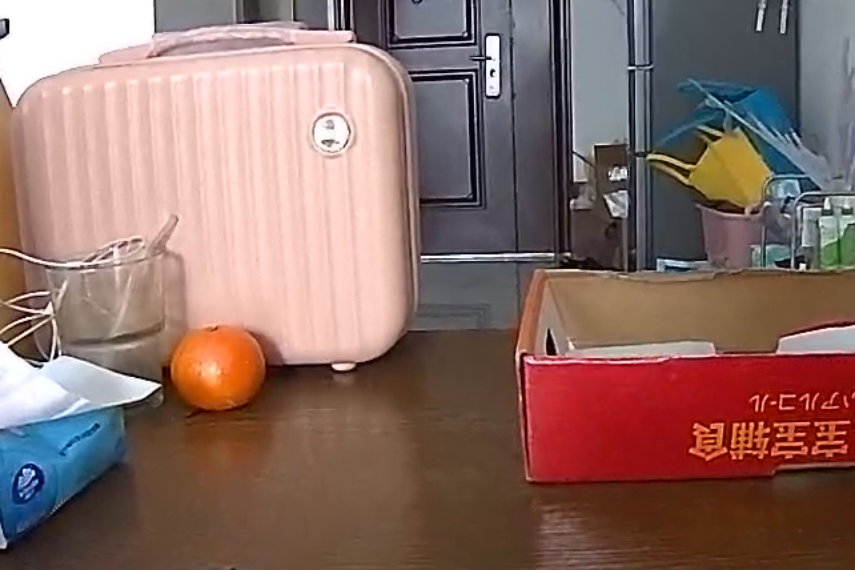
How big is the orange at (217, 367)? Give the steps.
Real size ≈ 5.6 cm
Endpoints: (217, 326), (217, 410)
Size in the image = 410 − 326 = 84 px
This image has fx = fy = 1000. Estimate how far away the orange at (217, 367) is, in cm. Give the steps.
Depth = focal length × real size / size in the image = 1000 × 5.6 / 84 = 66.7 cm
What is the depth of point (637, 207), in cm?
335.7
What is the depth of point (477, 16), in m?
4.788
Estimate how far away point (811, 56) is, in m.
3.018
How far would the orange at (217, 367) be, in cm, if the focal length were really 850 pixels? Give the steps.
Depth = focal length × real size / size in the image = 850 × 5.6 / 84 = 56.7 cm
